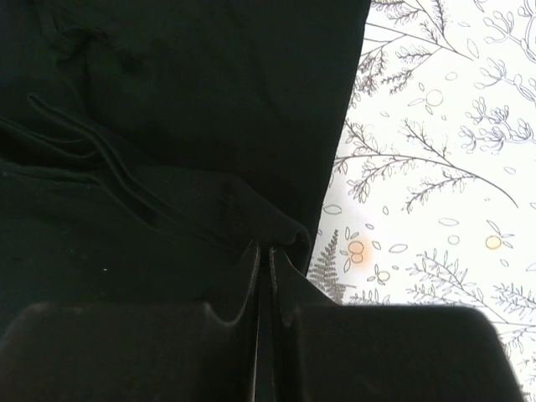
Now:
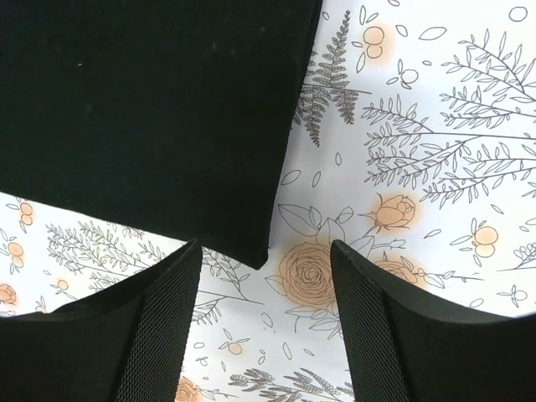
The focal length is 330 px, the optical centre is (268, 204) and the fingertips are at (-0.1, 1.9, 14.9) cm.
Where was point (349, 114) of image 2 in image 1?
[339, 301]
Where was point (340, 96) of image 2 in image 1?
[332, 288]
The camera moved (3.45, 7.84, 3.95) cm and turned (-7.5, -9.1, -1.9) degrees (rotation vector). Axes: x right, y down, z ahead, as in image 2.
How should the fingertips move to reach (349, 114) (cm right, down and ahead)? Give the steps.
Same point in image 1: (339, 301)
Lens distortion: small
Without the rotation = (339, 301) rotated by (7.5, 9.1, 1.9) degrees = (391, 262)
Parallax in y = 262 - 114 = 148 px
Pixels from centre = 262 - 204 = 58 px
Depth = (focal length * move down - pixels from centre * move ahead) / parallax = (330 * 7.84 - 58 * 3.95) / 148 = (2587.2 - 229.1) / 148 = 2358.1 / 148 = 15.9 cm
Right of the camera = (x - centre x) * depth / focal length = (349 - 268) * 15.9 / 330 = 3.9 cm
Down from the camera = (y - centre y) * depth / focal length = (114 - 204) * 15.9 / 330 = -4.3 cm
Offset = (right, down, depth) - fingertips = (3.9, -4.3, 15.9) - (-0.1, 1.9, 14.9) = (4.0, -6.2, 1.0) cm
Between the fingers? no
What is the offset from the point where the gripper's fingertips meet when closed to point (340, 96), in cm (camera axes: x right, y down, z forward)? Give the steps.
Same point in image 1: (332, 288)
Lens distortion: small
Without the rotation = (332, 288) rotated by (7.5, 9.1, 1.9) degrees = (384, 249)
Parallax in y = 249 - 96 = 153 px
Pixels from centre = 249 - 204 = 45 px
Depth = (focal length * move down - pixels from centre * move ahead) / parallax = (330 * 7.84 - 45 * 3.95) / 153 = (2587.2 - 177.75) / 153 = 2409.45 / 153 = 15.7 cm
Right of the camera = (x - centre x) * depth / focal length = (340 - 268) * 15.7 / 330 = 3.4 cm
Down from the camera = (y - centre y) * depth / focal length = (96 - 204) * 15.7 / 330 = -5.1 cm
Offset = (right, down, depth) - fingertips = (3.4, -5.1, 15.7) - (-0.1, 1.9, 14.9) = (3.5, -7.0, 0.8) cm
Between the fingers? no
